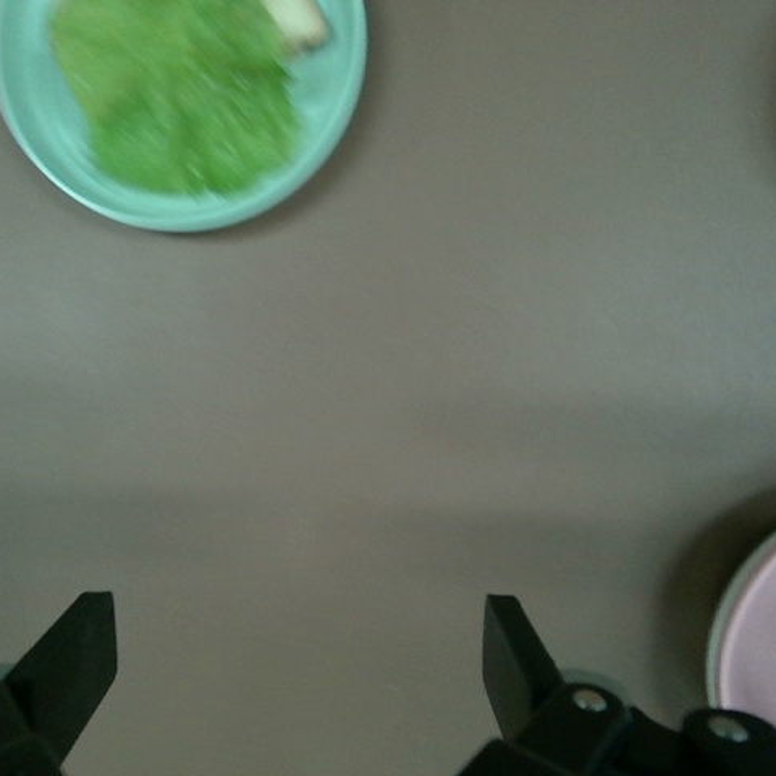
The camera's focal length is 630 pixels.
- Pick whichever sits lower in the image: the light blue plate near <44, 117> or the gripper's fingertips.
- the gripper's fingertips
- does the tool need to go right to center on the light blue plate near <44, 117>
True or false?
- false
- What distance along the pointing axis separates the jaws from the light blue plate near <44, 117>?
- 19.0 cm
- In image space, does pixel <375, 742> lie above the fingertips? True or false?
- false
